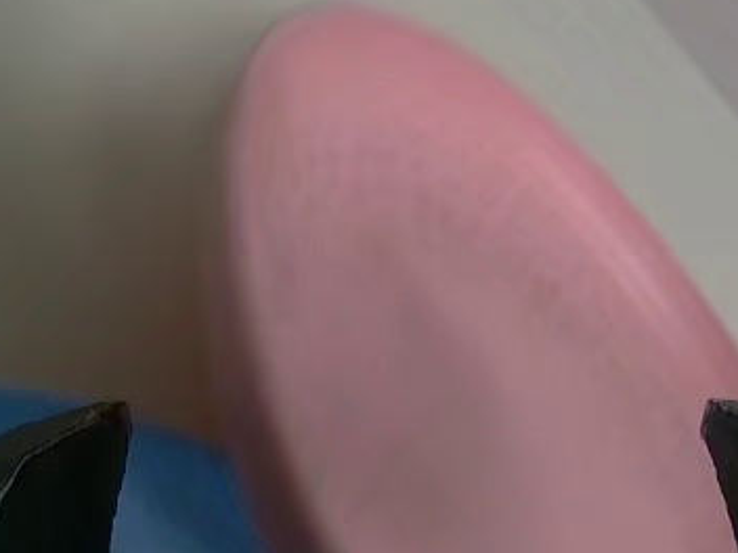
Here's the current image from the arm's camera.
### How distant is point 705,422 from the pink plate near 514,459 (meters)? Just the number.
0.076

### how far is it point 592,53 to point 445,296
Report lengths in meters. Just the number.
0.161

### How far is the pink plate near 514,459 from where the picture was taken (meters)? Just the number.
0.173

